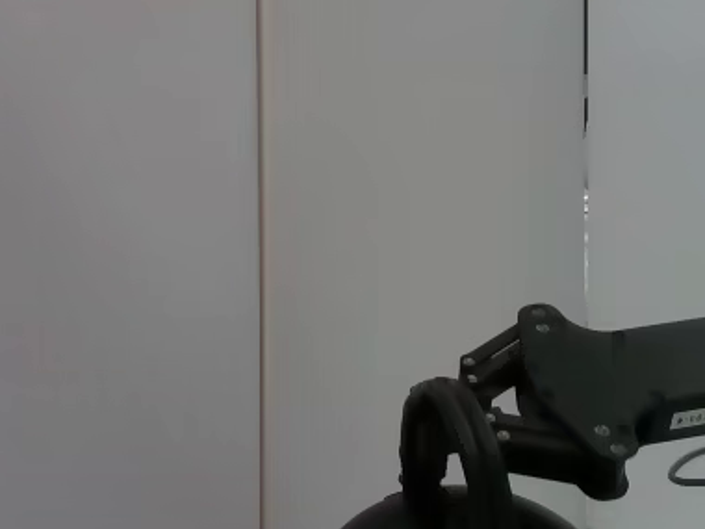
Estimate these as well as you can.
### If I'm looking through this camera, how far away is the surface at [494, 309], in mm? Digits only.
855

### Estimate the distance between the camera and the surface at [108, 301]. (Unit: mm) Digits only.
580

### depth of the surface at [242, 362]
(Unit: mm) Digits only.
652

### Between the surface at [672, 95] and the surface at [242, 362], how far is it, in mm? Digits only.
461

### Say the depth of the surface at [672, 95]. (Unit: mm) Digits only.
920

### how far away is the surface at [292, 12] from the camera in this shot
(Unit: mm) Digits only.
688

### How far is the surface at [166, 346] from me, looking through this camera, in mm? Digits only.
609

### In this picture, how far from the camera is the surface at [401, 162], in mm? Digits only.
768

